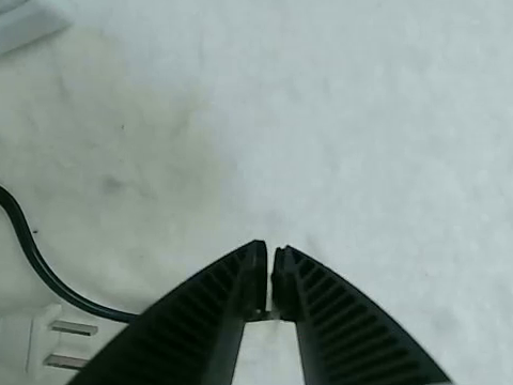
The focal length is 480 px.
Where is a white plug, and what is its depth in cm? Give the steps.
Pixel: (24, 339)
Edge pixels: (20, 313), (25, 371)
Size in the image = sqrt((25 - 20)^2 + (371 - 313)^2) = 58 px
True size: about 1.9 cm
Depth = focal length * true size / size in the image = 480 * 1.9 / 58 = 15.7 cm
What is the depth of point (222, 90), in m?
0.162
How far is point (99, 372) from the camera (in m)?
0.085
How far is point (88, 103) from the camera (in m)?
0.162
